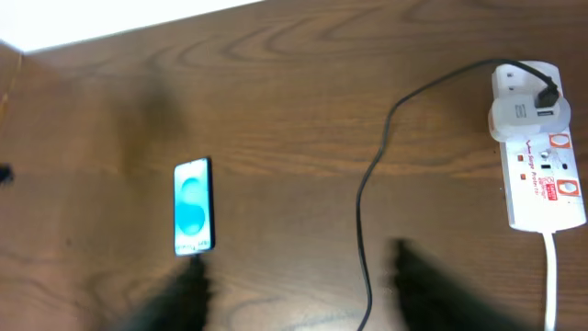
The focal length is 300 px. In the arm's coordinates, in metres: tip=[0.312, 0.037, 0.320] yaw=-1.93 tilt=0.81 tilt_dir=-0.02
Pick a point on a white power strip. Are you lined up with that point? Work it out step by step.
White power strip: pixel (542, 179)
Spot straight below the gripper: (375, 268)
Error right in the image ≈ 0.192 m
Error up in the image ≈ 0.095 m
Image right, in the arm's axes = (cos(yaw), sin(yaw)) = (cos(-1.93), sin(-1.93)) = (-0.352, -0.936)
Image up, in the arm's axes = (-sin(yaw), cos(yaw)) = (0.936, -0.352)
Move = error right * image right + error up * image up = 0.192 * (-0.352, -0.936) + 0.095 * (0.936, -0.352) = (0.021, -0.213) m
New position = tip + move = (0.312, 0.037) + (0.021, -0.213) = (0.333, -0.176) m
Distance to move = sqrt(0.021^2 + (-0.213)^2) = 0.214 m
Lined up (within 0.02 m)? 0.214 >= 0.02, so no
